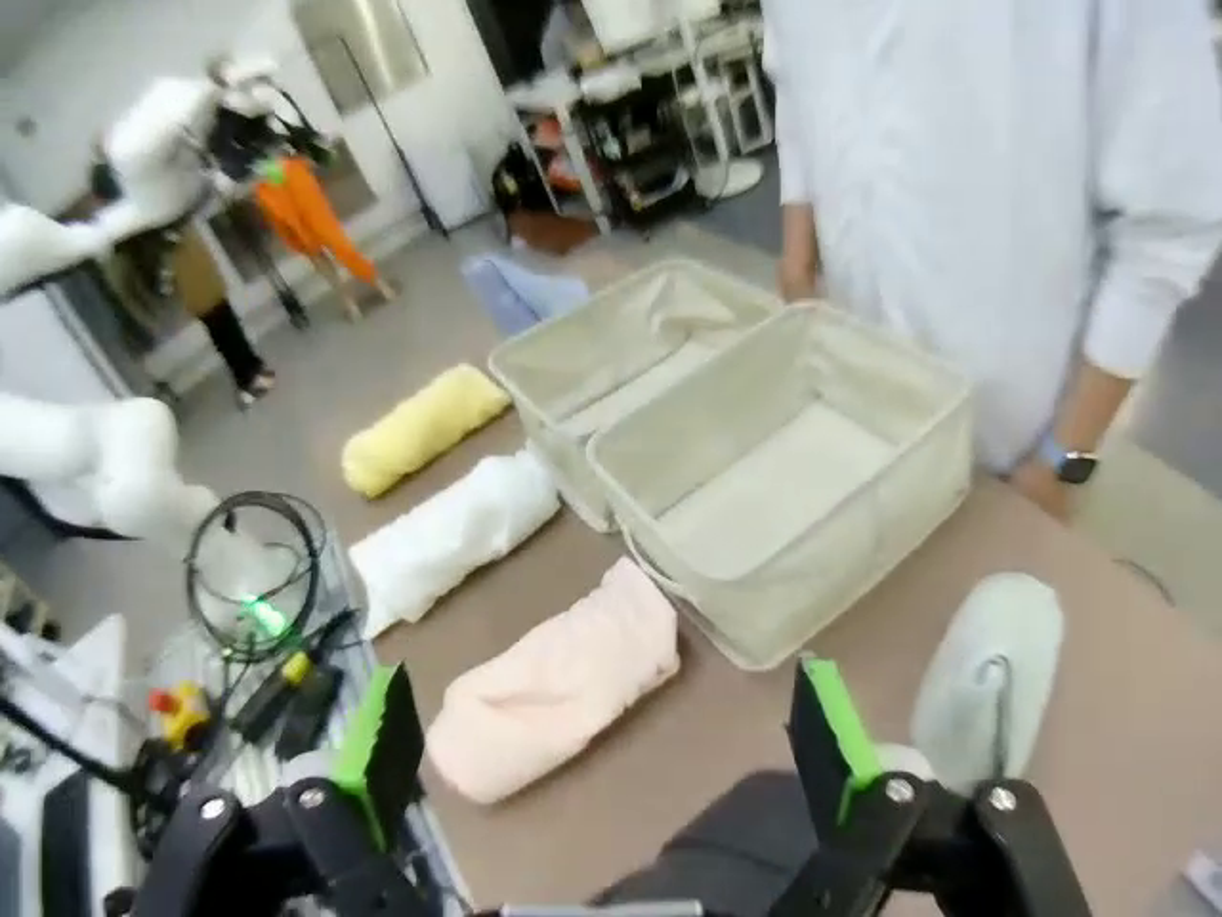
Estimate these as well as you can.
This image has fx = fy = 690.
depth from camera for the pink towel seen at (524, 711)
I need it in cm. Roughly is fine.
I'd say 52 cm.
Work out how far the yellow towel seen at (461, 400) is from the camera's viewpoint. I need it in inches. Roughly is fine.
Roughly 35 in from the viewpoint.
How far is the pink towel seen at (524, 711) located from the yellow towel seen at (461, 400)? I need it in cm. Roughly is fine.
Straight line: 48 cm.
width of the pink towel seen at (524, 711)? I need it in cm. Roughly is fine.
Best guess: 10 cm.
